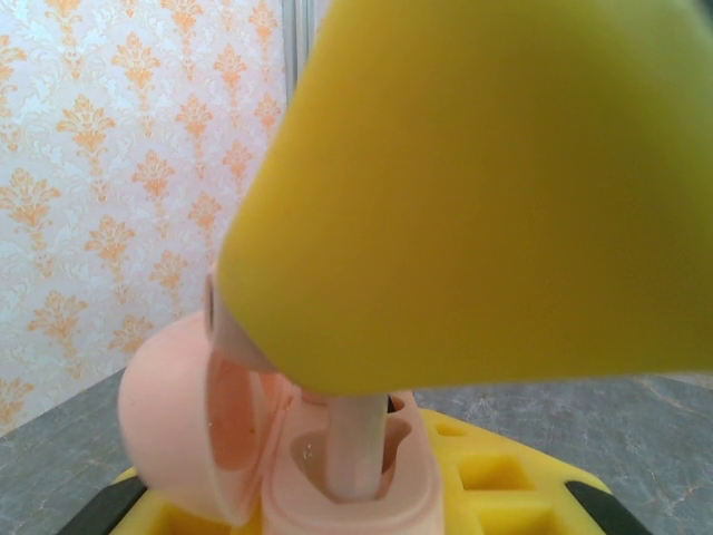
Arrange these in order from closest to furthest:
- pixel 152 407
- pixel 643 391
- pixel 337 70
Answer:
pixel 337 70 < pixel 152 407 < pixel 643 391

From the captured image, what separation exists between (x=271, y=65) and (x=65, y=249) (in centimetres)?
39.7

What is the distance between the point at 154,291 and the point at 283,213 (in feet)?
1.91

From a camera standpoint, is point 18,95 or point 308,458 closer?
point 308,458

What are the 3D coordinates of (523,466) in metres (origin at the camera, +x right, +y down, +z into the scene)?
(0.025, 0.029, 0.063)

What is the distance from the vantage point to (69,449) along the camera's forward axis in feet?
1.36

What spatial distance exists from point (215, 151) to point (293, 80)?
0.617 ft

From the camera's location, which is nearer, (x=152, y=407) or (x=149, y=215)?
(x=152, y=407)

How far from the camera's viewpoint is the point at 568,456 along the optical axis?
413 millimetres

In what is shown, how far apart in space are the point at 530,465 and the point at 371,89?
0.197 ft

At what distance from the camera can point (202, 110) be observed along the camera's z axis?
56.8 cm

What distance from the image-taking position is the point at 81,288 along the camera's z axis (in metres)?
0.47

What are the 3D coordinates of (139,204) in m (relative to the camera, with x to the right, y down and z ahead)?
(-0.251, -0.076, 0.517)

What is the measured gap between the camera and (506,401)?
1.595 feet

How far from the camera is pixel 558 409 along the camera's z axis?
1.559 ft

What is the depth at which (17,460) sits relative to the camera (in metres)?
0.40

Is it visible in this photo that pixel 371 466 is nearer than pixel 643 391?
Yes

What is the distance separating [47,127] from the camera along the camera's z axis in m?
0.41

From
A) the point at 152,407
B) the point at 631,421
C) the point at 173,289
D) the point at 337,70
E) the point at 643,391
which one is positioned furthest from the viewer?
the point at 173,289

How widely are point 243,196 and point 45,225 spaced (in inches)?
11.13

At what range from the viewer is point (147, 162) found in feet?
1.69

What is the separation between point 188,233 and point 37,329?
0.21 meters

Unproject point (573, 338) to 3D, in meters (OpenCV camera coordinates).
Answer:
(0.012, 0.004, 0.024)
